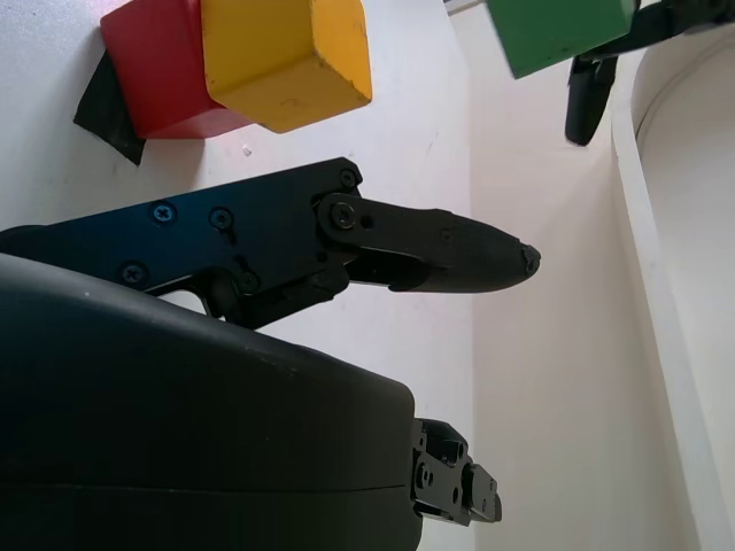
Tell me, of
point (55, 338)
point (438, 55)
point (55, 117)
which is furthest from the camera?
point (438, 55)

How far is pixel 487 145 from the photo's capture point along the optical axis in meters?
0.788

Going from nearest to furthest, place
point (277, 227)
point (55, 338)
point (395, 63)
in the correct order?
point (55, 338)
point (277, 227)
point (395, 63)

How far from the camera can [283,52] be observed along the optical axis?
0.499 feet

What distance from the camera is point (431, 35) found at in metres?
0.648

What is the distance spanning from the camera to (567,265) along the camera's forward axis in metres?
0.655

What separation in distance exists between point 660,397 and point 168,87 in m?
0.542

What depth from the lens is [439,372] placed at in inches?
19.44

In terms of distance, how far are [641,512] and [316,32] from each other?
0.579 metres

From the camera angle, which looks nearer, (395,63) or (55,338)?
(55,338)

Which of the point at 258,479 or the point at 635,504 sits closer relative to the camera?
the point at 258,479

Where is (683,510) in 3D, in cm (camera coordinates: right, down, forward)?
(30.4, 23.1, 44.3)

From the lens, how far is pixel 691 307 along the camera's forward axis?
603 millimetres

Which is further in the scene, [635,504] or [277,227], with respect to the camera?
[635,504]

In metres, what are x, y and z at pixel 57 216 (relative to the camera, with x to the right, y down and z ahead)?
(-0.115, -0.022, 0.161)

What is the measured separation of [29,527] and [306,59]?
0.471ft

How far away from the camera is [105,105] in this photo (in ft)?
0.596

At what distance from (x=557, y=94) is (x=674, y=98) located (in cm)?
17.9

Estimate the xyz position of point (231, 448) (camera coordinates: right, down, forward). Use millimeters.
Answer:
(-20, 24, 62)

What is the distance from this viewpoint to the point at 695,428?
0.426 meters

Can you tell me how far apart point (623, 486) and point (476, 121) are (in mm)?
612

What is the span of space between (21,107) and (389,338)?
0.295 meters

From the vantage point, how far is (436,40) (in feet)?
2.220
